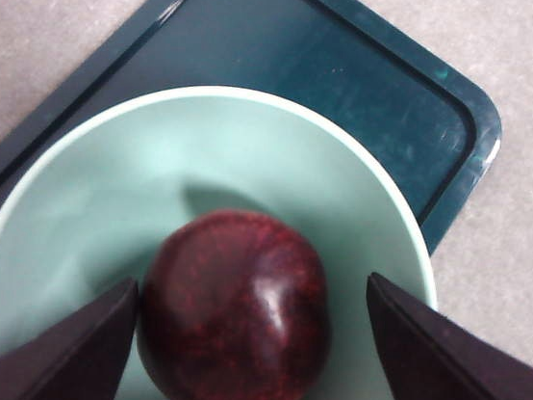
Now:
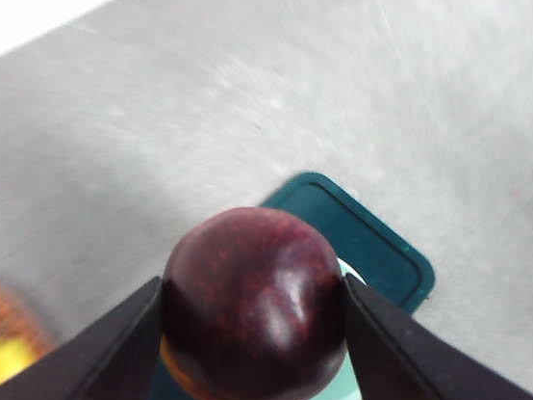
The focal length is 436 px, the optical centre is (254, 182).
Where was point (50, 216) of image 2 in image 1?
out of view
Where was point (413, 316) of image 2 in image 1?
[459, 207]
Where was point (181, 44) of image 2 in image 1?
out of view
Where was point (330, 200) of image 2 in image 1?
out of view
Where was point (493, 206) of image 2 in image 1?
out of view
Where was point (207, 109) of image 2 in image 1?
out of view
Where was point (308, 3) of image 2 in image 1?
out of view
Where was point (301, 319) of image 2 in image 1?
moved
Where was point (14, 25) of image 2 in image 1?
out of view
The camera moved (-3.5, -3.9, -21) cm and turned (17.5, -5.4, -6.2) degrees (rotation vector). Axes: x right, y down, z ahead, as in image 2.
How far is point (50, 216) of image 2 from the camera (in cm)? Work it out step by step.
Same point in image 1: out of view, so can't triangulate
Depth ≈ 41.3 cm
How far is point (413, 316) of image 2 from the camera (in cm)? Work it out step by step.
Same point in image 1: (459, 207)
Lens distortion: small
Corrected for the turn = (459, 207) rotated by (-17.5, 5.4, 6.2) degrees = (518, 381)
Shift in x = 518 - 413 = 105 px
Pixels from centre = 518 - 254 = 264 px
Depth = (focal length · move right - pixels from centre · move ahead) / shift = (436 · (-3.5) - 264 · (-21)) / 105 = (-1526 - (-5544)) / 105 = 4018 / 105 = 38.3 cm
